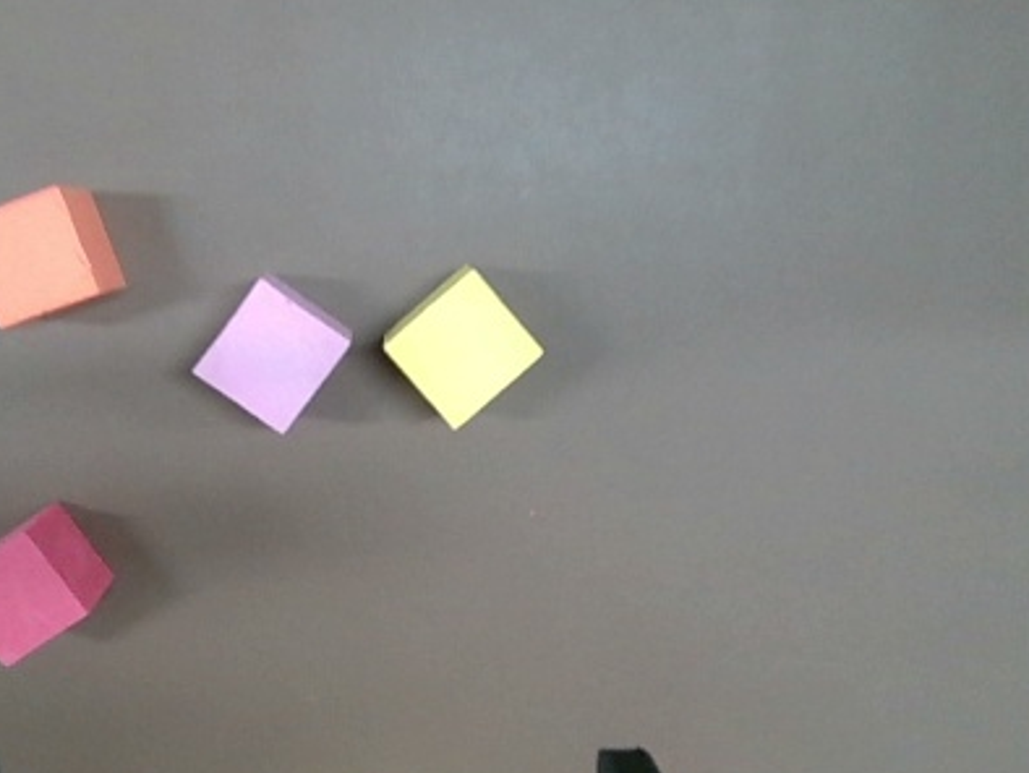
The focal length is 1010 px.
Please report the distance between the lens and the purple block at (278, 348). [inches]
Around 21.3 in

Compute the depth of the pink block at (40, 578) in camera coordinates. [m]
Around 0.553 m

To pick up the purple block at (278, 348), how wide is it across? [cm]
Around 5.8 cm

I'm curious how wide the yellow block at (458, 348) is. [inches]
Around 2.5 in

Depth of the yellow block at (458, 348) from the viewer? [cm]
Around 53.6 cm

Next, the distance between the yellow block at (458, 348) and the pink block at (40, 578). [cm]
Around 26.0 cm

